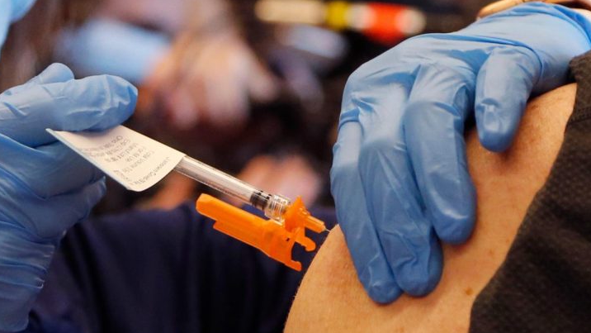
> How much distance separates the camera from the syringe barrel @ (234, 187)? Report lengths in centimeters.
Approx. 52.3 cm
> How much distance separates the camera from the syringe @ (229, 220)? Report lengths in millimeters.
Approx. 508 mm
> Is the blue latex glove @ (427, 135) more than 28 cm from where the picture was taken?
Yes
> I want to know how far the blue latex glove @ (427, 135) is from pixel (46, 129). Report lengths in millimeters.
Approx. 168 mm
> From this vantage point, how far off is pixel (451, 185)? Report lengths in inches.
Approx. 18.2 in
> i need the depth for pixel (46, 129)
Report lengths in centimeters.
Approx. 49.9 cm
